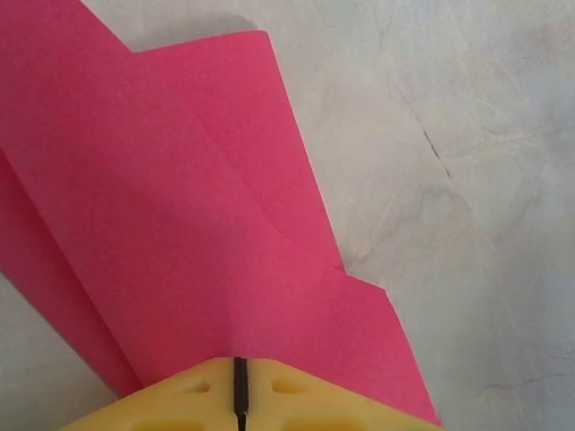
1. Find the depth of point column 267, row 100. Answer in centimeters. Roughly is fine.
Point column 267, row 100 sits about 11 cm away.
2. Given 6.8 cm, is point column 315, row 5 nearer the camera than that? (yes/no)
no
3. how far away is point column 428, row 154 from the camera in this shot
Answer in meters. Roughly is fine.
0.15 m from the camera.
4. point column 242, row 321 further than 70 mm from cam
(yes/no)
yes
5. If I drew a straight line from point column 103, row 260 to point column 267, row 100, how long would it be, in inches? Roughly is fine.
Close to 2 in.
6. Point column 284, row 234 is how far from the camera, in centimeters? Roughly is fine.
I'd say 11 cm.
